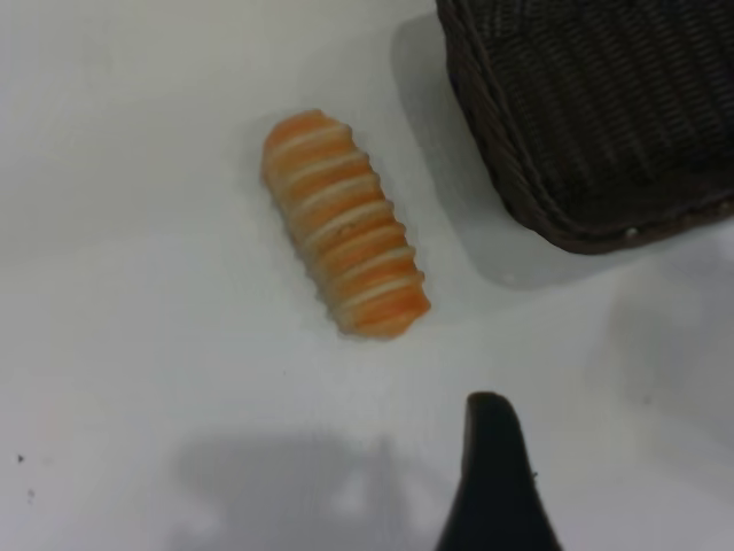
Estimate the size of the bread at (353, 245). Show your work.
Actual size: about 14.9 cm
Edges: (289, 117), (398, 334)
Size in the image = sqrt((398 - 289)^2 + (334 - 117)^2) = 243 px
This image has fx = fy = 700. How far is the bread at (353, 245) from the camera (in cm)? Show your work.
Distance from the camera = focal length * actual size / size in the image = 700 * 14.9 / 243 = 42.9 cm
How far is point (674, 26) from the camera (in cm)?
50.2
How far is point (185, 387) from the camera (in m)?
0.42
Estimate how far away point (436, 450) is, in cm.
42.7
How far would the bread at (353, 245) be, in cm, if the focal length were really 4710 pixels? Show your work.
Distance from the camera = focal length * actual size / size in the image = 4710 * 14.9 / 243 = 288.8 cm
